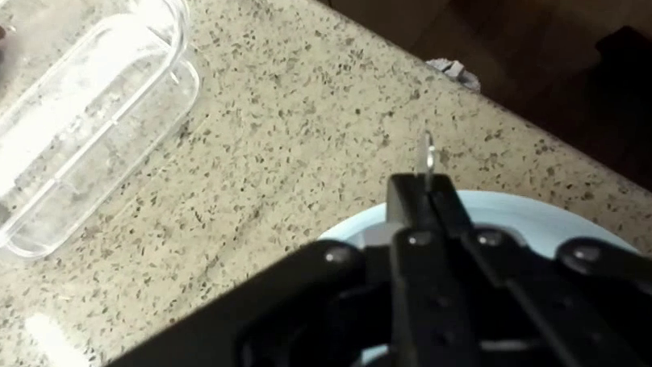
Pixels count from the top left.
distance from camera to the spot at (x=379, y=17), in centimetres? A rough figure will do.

100 centimetres

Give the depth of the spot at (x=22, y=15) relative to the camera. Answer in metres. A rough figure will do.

0.41 metres

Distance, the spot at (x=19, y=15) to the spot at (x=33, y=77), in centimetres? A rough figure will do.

5 centimetres

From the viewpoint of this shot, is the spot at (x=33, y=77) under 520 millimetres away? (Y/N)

Y

